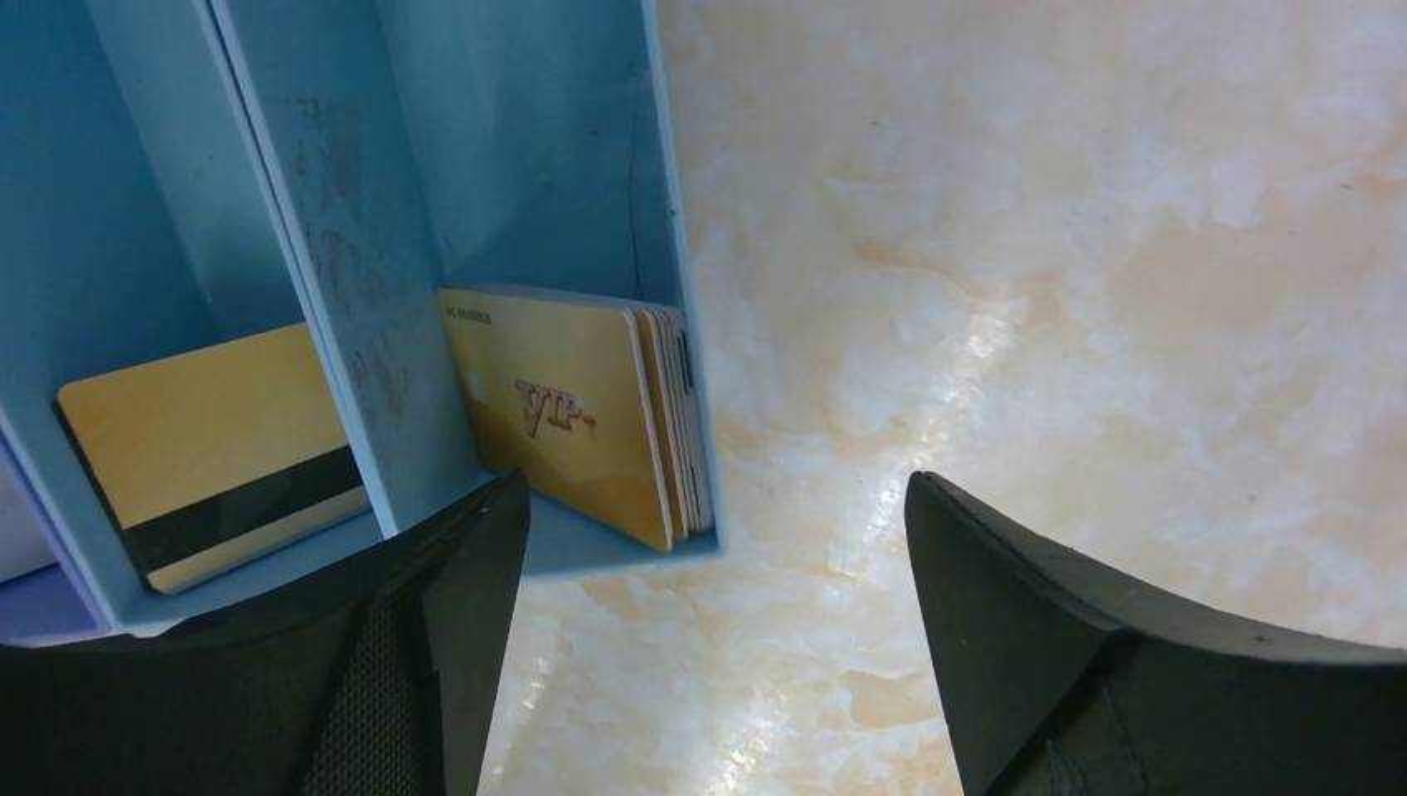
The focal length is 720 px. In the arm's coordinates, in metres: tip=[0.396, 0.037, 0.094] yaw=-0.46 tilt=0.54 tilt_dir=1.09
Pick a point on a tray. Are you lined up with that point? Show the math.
Tray: at (359, 297)
Going straight down, the gripper lands at: (714, 464)
Error right in the image ≈ -0.076 m
Error up in the image ≈ 0.037 m
Image right, in the arm's axes = (cos(yaw), sin(yaw)) = (cos(-0.46), sin(-0.46)) = (0.896, -0.444)
Image up, in the arm's axes = (-sin(yaw), cos(yaw)) = (0.444, 0.896)
Move = error right × image right + error up × image up = -0.076 × (0.896, -0.444) + 0.037 × (0.444, 0.896) = (-0.052, 0.067) m
Target = tip + move = (0.396, 0.037) + (-0.052, 0.067) = (0.344, 0.104) m
Length of the move = √((-0.052)² + 0.067²) = 0.085 m
Lined up (within 0.02 m)? 0.085 ≥ 0.02, so no
